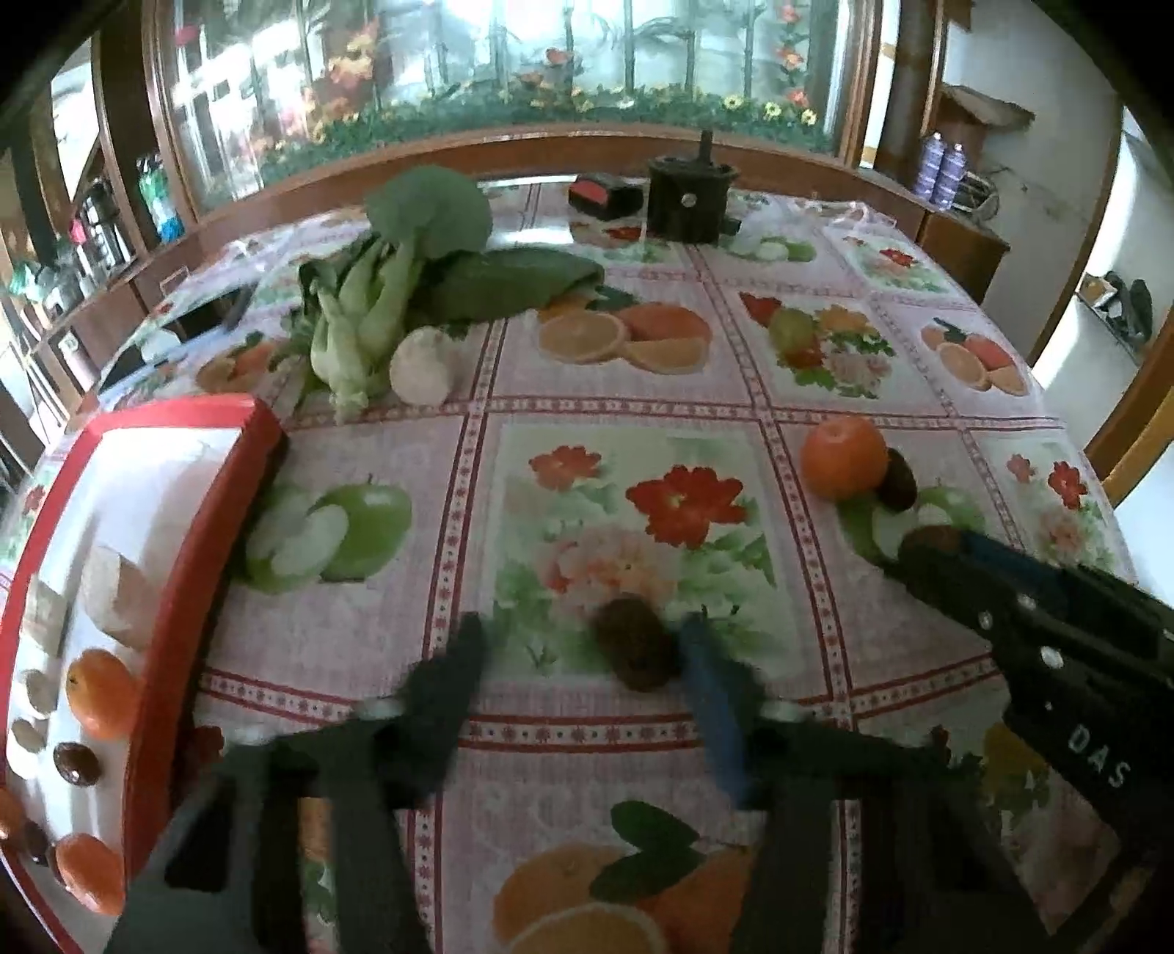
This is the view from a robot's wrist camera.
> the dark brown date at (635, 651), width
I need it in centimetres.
2.0 centimetres
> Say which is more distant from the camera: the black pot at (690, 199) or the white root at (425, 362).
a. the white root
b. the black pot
b. the black pot
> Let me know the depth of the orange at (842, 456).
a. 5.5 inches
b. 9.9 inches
a. 5.5 inches
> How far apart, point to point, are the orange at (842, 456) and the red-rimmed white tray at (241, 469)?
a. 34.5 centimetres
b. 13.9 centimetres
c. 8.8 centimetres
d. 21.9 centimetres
d. 21.9 centimetres
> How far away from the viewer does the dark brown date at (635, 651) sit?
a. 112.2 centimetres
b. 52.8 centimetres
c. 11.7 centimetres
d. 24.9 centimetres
c. 11.7 centimetres
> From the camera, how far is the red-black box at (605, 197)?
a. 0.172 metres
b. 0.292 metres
b. 0.292 metres
